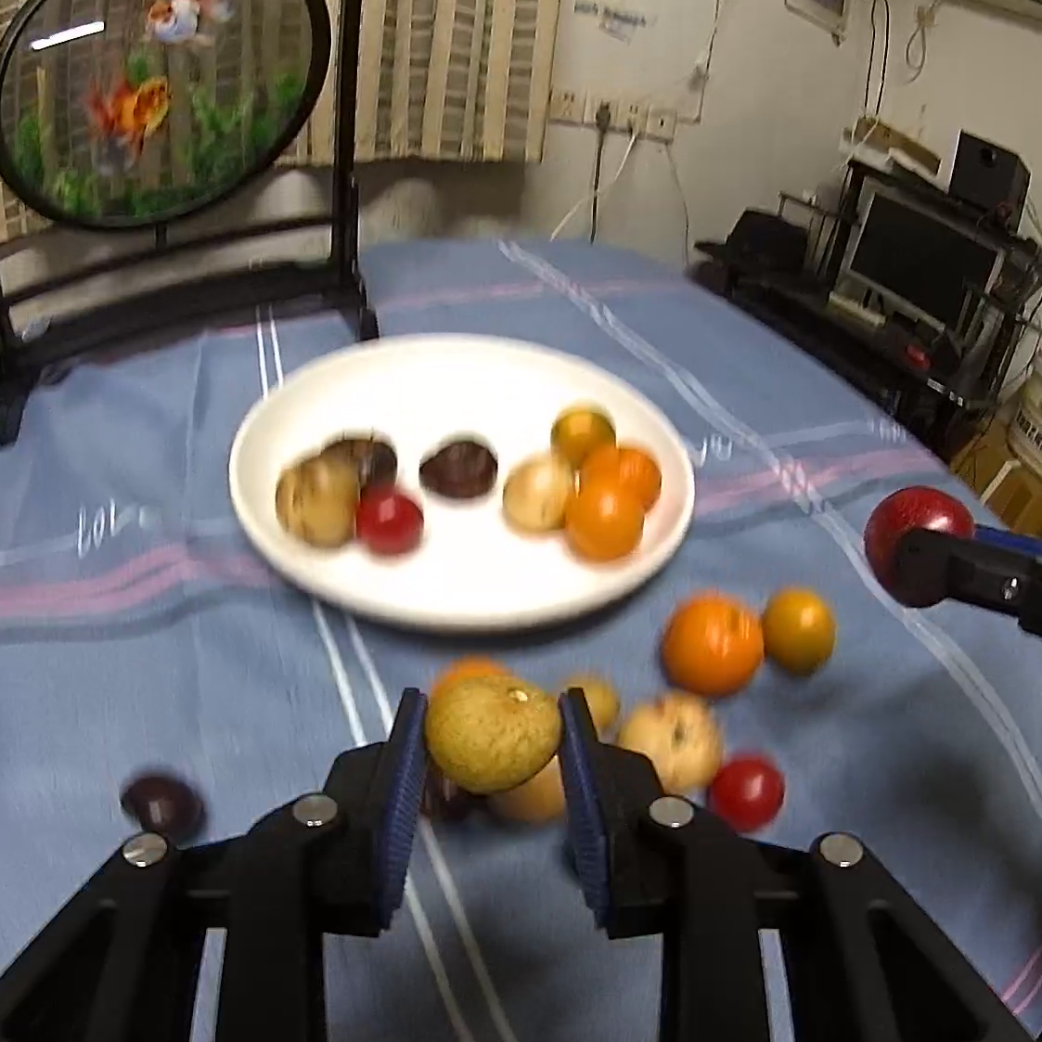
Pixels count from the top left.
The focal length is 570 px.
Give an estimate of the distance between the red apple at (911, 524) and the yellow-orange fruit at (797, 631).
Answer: 10.8 centimetres
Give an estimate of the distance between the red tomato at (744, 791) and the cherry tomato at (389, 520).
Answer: 18.9 centimetres
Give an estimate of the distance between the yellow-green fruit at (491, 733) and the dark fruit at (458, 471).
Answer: 20.8 centimetres
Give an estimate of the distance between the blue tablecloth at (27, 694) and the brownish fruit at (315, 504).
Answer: 17.2 centimetres
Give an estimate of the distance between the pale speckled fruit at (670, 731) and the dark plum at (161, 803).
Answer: 18.5 centimetres
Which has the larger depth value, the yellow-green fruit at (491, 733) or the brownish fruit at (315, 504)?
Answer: the brownish fruit
